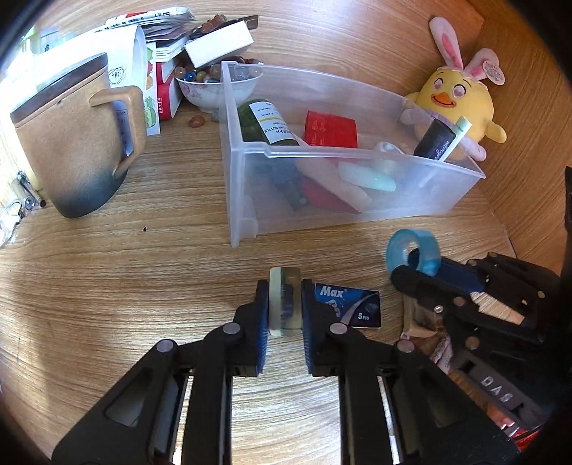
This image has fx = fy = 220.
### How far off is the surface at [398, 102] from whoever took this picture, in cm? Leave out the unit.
24.1

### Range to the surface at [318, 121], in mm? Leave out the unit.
213

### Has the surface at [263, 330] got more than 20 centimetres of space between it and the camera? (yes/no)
no

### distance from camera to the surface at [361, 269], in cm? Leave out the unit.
15.4

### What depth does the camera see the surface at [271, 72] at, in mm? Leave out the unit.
183

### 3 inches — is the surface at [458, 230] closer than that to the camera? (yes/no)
no

